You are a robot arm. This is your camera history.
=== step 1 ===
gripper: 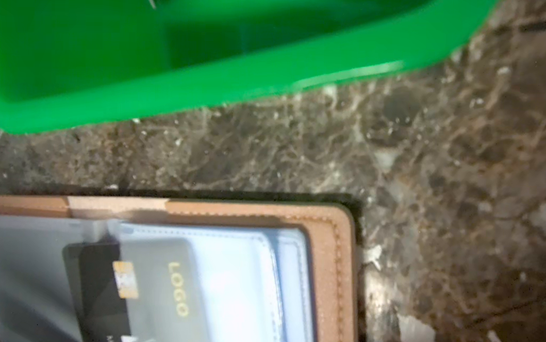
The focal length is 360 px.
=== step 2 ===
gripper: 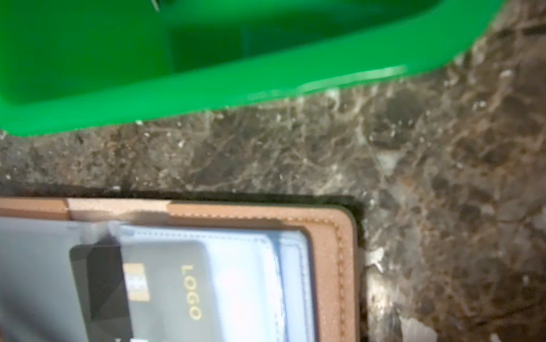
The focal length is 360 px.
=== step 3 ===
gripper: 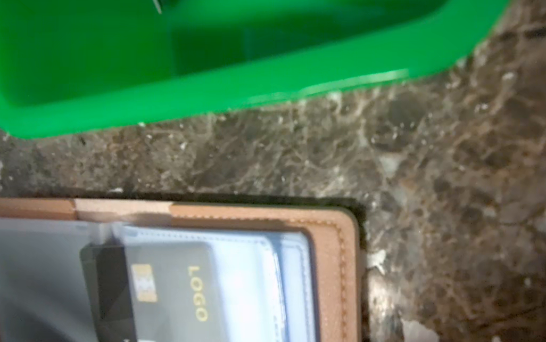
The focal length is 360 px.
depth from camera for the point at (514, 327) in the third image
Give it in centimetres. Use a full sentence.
The distance from the camera to the point at (514, 327) in the third image comes out to 6.7 centimetres.
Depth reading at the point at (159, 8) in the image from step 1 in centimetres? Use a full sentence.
Relative to the camera, the point at (159, 8) in the image from step 1 sits at a depth of 10.9 centimetres.
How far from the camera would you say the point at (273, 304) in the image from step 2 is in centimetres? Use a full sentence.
The point at (273, 304) in the image from step 2 sits 9.2 centimetres from the camera.
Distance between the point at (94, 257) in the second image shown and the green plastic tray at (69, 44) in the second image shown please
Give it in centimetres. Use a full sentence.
distance from the point at (94, 257) in the second image shown to the green plastic tray at (69, 44) in the second image shown is roughly 6.4 centimetres
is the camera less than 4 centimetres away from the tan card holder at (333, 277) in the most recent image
Nope
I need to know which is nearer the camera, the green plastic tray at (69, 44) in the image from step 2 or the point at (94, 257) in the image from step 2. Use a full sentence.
Of the point at (94, 257) in the image from step 2 and the green plastic tray at (69, 44) in the image from step 2, the one nearer the lens is the green plastic tray at (69, 44) in the image from step 2.
